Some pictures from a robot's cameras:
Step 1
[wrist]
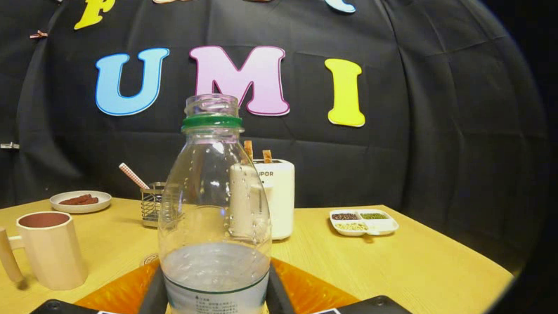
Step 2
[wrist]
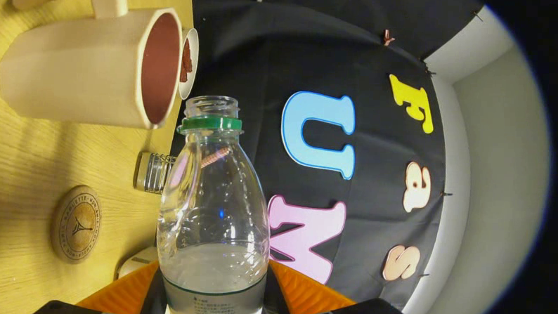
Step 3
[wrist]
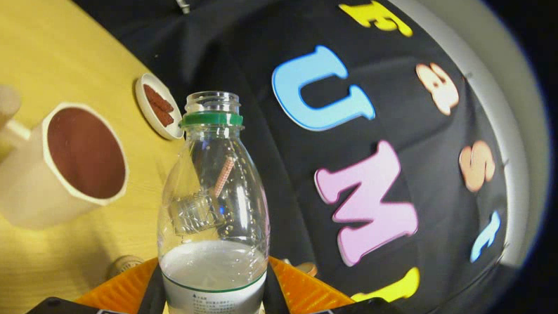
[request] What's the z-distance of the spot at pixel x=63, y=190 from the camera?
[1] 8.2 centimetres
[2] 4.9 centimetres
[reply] 1
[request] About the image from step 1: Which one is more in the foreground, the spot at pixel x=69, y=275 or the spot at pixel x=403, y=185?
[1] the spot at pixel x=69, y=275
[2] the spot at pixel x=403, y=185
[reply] 1
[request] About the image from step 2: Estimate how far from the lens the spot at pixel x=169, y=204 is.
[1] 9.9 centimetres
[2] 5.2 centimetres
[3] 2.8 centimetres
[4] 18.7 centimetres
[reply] 1
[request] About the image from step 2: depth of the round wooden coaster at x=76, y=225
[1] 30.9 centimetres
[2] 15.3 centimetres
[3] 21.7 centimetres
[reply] 2
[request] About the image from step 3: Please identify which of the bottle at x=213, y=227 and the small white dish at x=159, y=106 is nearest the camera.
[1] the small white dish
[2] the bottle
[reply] 2
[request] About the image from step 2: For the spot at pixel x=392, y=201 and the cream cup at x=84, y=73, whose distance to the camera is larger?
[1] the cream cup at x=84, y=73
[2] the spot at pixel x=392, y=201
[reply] 2
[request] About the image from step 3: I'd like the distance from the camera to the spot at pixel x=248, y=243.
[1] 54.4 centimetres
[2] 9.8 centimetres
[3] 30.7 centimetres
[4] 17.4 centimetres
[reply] 2
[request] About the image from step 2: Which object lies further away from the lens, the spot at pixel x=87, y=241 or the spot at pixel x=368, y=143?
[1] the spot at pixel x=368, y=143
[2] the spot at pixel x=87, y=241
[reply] 1
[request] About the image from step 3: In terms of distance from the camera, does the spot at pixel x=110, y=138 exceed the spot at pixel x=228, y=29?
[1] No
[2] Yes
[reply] 1
